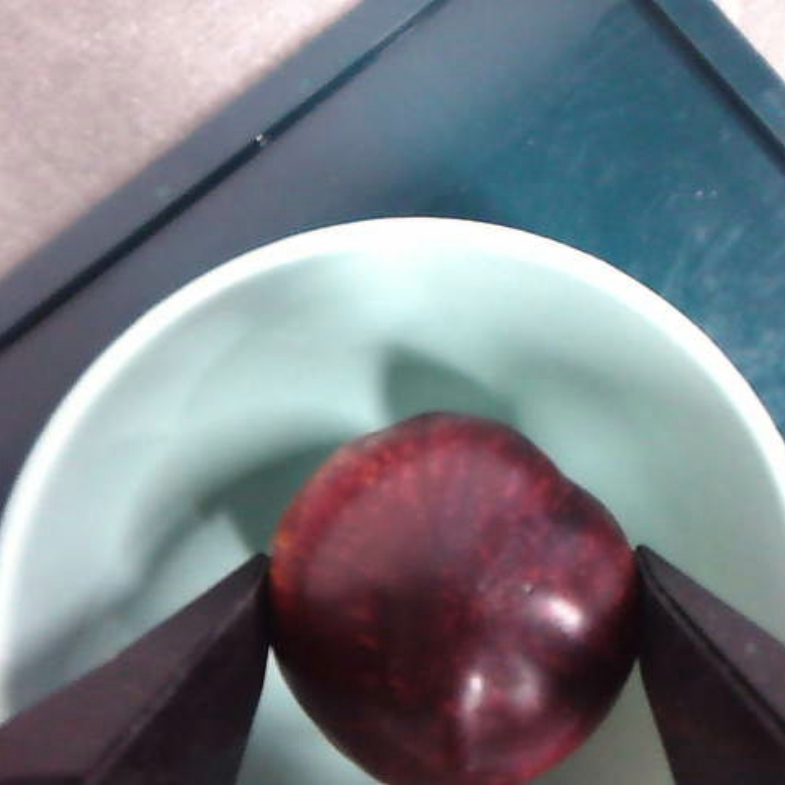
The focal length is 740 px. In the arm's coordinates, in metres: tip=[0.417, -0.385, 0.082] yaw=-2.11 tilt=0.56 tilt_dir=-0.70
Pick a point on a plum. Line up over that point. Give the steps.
Plum: at (455, 596)
Where the gripper would land: (461, 571)
Gap right in the image ≈ -0.003 m
Gap up in the image ≈ -0.003 m
Image right, in the arm's axes = (cos(yaw), sin(yaw)) = (cos(-2.11), sin(-2.11)) = (-0.513, -0.858)
Image up, in the arm's axes = (-sin(yaw), cos(yaw)) = (0.858, -0.513)
Move = gap right * image right + gap up * image up = -0.003 * (-0.513, -0.858) + (-0.003) * (0.858, -0.513) = (-0.001, 0.004) m
New position = tip + move = (0.417, -0.385) + (-0.001, 0.004) = (0.416, -0.381) m
Length of the move = sqrt((-0.001)^2 + 0.004^2) = 0.004 m
Lined up to begin with (within 0.02 m)? 0.004 < 0.02, so yes
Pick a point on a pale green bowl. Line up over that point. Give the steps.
Pale green bowl: at (167, 426)
Where the gripper would land: (461, 571)
Gap right in the image ≈ -0.049 m
Gap up in the image ≈ 0.025 m
Image right, in the arm's axes = (cos(yaw), sin(yaw)) = (cos(-2.11), sin(-2.11)) = (-0.513, -0.858)
Image up, in the arm's axes = (-sin(yaw), cos(yaw)) = (0.858, -0.513)
Move = gap right * image right + gap up * image up = -0.049 * (-0.513, -0.858) + 0.025 * (0.858, -0.513) = (0.047, 0.029) m
New position = tip + move = (0.417, -0.385) + (0.047, 0.029) = (0.464, -0.356) m
Length of the move = sqrt(0.047^2 + 0.029^2) = 0.055 m
Lined up to begin with (within 0.02 m)? 0.055 >= 0.02, so no
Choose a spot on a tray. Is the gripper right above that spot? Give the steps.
Tray: at (609, 148)
Where the gripper would land: (461, 571)
Gap right in the image ≈ 0.041 m
Gap up in the image ≈ 0.097 m
Image right, in the arm's axes = (cos(yaw), sin(yaw)) = (cos(-2.11), sin(-2.11)) = (-0.513, -0.858)
Image up, in the arm's axes = (-sin(yaw), cos(yaw)) = (0.858, -0.513)
Move = gap right * image right + gap up * image up = 0.041 * (-0.513, -0.858) + 0.097 * (0.858, -0.513) = (0.062, -0.085) m
New position = tip + move = (0.417, -0.385) + (0.062, -0.085) = (0.479, -0.470) m
Length of the move = sqrt(0.062^2 + (-0.085)^2) = 0.105 m
Lined up (within 0.02 m)? 0.105 >= 0.02, so no
